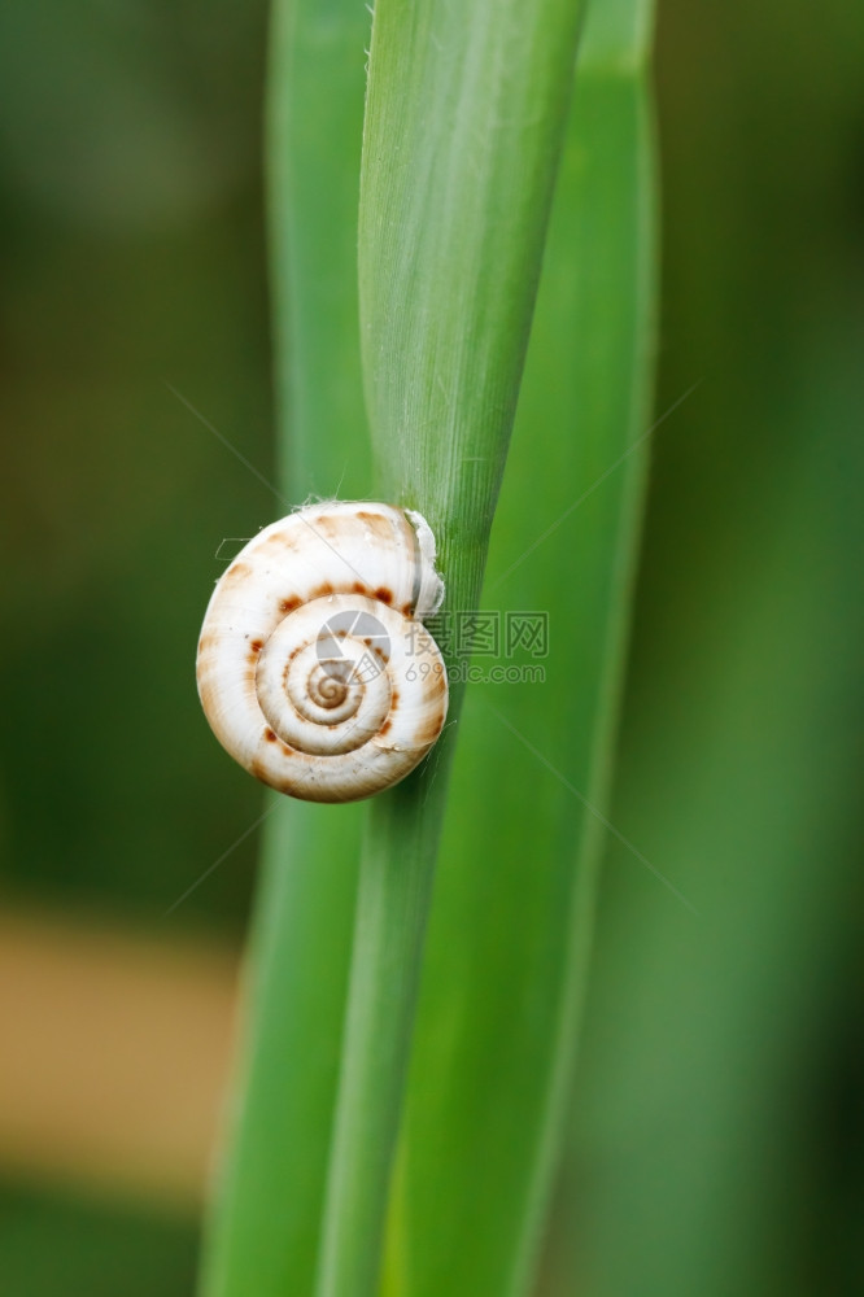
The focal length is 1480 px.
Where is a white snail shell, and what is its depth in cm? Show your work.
Pixel: (327, 651)
Edges: (304, 799), (350, 503)
Size in pixels = sqrt((350 - 304)^2 + (799 - 503)^2) = 300 px
Physical size: about 1.4 cm
Distance = focal length * physical size / size in pixels = 1480 * 1.4 / 300 = 6.9 cm
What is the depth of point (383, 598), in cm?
7.0
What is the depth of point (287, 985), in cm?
9.3
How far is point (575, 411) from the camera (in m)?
0.09
